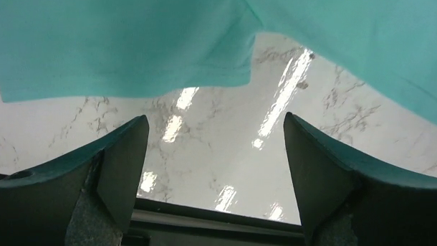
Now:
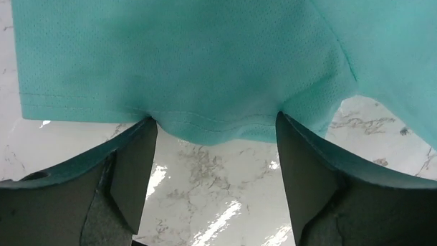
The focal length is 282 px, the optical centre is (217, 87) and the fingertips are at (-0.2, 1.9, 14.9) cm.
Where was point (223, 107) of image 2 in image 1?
[166, 62]
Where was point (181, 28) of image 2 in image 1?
[119, 1]
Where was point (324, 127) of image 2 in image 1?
[246, 61]
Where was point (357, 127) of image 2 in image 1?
[275, 59]
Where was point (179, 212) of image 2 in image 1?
[154, 161]
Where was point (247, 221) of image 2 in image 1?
[212, 157]
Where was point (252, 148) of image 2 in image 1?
[199, 93]
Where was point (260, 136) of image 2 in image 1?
[202, 81]
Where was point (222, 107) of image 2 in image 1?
[166, 62]
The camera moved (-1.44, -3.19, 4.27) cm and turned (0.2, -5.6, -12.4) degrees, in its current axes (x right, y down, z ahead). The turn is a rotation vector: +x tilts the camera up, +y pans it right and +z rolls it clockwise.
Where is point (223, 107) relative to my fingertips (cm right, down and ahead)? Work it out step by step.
Match in image 1: (166, 62)
Lens distortion: small
Corrected for the turn = (166, 62) rotated by (-0.2, 5.6, 12.4) degrees = (200, 56)
Disparity in y = 56 - 107 = -51 px
Pixels from centre = 56 - 87 = -31 px
Depth = (focal length · move down - pixels from centre · move ahead) / disparity = (282 · (-3.19) - (-31) · 4.27) / (-51) = (-899.58 - (-132.37)) / (-51) = -767.21 / (-51) = 15.0 cm
Right of the camera = (x - centre x) · depth / focal length = (223 - 217) · 15.0 / 282 = 0.3 cm
Down from the camera = (y - centre y) · depth / focal length = (107 - 87) · 15.0 / 282 = 1.1 cm
From the fingertips = (right, down, depth) - fingertips = (0.3, 1.1, 15.0) - (-0.2, 1.9, 14.9) = (0.5, -0.8, 0.1) cm
Between the fingers? maybe
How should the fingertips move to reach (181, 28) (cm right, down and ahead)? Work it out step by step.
Match in image 1: (119, 1)
Lens distortion: small
Corrected for the turn = (119, 1) rotated by (-0.2, 5.6, 12.4) degrees = (169, -11)
Disparity in y = -11 - 28 = -39 px
Pixels from centre = -11 - 87 = -98 px
Depth = (focal length · move down - pixels from centre · move ahead) / disparity = (282 · (-3.19) - (-98) · 4.27) / (-39) = (-899.58 - (-418.46)) / (-39) = -481.12 / (-39) = 12.3 cm
Right of the camera = (x - centre x) · depth / focal length = (181 - 217) · 12.3 / 282 = -1.6 cm
Down from the camera = (y - centre y) · depth / focal length = (28 - 87) · 12.3 / 282 = -2.6 cm
From the fingertips = (right, down, depth) - fingertips = (-1.6, -2.6, 12.3) - (-0.2, 1.9, 14.9) = (-1.4, -4.5, -2.6) cm
Between the fingers? no
